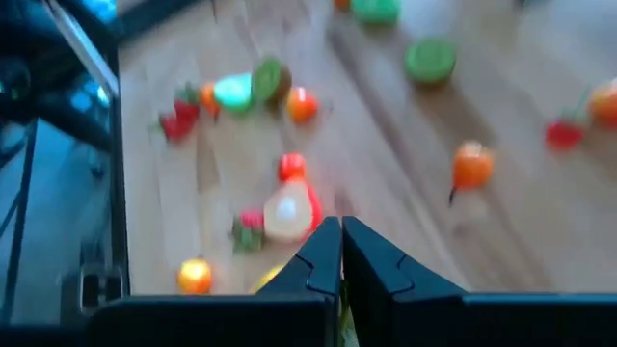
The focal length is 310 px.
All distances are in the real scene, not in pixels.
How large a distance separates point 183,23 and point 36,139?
2253 millimetres

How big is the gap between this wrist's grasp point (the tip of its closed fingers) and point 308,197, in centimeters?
17.1

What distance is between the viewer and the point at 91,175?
170.8cm

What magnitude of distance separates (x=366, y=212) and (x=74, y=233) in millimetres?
1836

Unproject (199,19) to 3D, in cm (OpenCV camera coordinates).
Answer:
(-18.8, -24.9, 49.9)

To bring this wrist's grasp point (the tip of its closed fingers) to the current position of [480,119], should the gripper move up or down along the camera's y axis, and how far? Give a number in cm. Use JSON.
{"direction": "up", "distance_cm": 7.0}

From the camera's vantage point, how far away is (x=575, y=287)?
0.717 feet

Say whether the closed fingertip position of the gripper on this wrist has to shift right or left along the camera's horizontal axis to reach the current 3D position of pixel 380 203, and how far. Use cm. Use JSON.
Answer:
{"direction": "right", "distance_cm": 5.0}

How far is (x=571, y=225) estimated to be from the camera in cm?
23.4

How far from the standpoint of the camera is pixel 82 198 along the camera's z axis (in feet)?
5.449

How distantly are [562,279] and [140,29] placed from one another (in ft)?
2.147

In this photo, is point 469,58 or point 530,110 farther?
point 469,58

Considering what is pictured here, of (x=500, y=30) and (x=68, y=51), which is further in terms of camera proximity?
(x=68, y=51)

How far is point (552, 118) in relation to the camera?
26.9 cm

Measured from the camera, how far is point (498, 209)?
0.254 metres

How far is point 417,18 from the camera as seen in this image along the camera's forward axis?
14.17 inches

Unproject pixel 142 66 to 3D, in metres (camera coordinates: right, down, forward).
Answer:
(-0.279, -0.172, 0.497)

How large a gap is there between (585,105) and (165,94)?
0.490m

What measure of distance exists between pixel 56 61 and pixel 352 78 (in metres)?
0.561

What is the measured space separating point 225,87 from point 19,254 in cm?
202.0

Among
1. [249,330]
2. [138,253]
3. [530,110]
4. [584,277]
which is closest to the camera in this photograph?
[249,330]

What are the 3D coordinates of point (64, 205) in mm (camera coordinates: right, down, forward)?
(-1378, 176, 1687)

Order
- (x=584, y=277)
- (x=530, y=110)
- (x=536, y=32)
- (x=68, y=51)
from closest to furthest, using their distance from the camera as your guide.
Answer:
1. (x=584, y=277)
2. (x=530, y=110)
3. (x=536, y=32)
4. (x=68, y=51)

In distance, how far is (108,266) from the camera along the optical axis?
332 millimetres

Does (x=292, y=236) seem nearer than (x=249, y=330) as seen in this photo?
No

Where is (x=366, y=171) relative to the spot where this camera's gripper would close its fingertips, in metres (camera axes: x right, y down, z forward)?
(0.040, -0.021, 0.195)

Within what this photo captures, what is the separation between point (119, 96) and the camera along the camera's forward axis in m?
0.486
